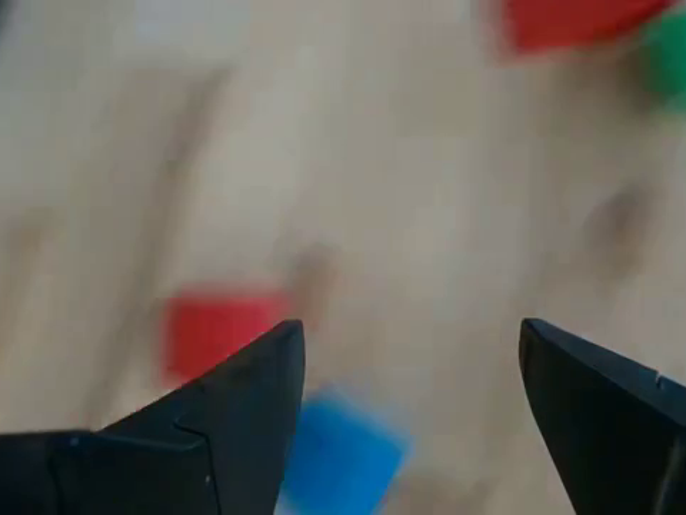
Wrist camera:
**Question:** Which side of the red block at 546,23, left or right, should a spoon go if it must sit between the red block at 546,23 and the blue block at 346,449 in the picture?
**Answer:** left

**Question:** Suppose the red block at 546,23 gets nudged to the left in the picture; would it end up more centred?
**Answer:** yes

